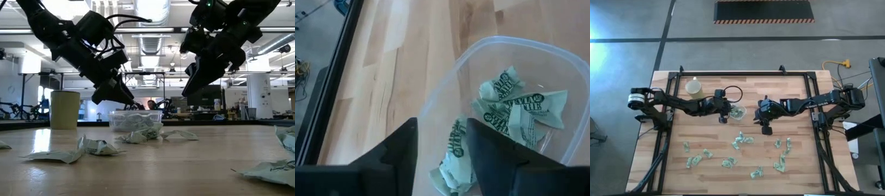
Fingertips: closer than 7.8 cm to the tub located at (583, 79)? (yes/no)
No.
